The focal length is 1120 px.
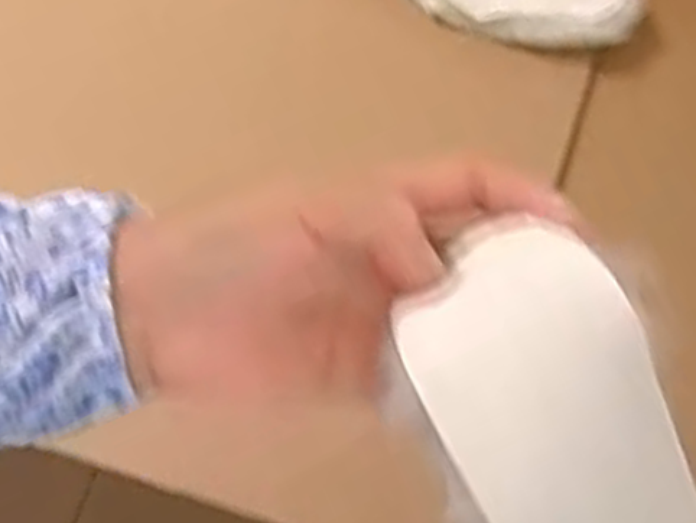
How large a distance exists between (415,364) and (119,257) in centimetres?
9.2

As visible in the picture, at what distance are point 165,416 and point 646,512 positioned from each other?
0.977 feet

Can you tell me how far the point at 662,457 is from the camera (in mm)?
339

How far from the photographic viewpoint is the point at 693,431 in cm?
57.4

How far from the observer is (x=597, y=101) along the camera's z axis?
66.5cm

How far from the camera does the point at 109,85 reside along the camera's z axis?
2.746 ft

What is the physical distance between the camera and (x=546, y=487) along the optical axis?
0.34 metres

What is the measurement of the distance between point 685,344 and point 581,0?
0.22 meters

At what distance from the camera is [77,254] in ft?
1.09

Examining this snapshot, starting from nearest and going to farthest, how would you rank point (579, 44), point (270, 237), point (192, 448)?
point (270, 237) < point (192, 448) < point (579, 44)

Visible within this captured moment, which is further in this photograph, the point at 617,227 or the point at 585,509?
the point at 617,227

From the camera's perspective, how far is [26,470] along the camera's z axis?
52.46 inches

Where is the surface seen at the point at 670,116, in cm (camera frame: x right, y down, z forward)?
(19.1, -8.6, 65.0)

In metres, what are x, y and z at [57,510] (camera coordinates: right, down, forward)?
(-0.327, 0.280, 1.316)

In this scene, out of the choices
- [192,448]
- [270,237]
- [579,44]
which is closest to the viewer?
[270,237]

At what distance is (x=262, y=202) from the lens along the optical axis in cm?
31.8

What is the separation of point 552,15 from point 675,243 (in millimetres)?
161

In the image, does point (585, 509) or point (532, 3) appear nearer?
point (585, 509)

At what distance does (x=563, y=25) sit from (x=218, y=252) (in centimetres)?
40.7

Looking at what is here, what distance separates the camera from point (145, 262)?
0.33 meters

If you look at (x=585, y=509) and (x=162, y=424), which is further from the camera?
(x=162, y=424)

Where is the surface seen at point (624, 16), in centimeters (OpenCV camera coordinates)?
(16.7, -14.7, 66.0)

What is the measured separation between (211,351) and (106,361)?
30 mm
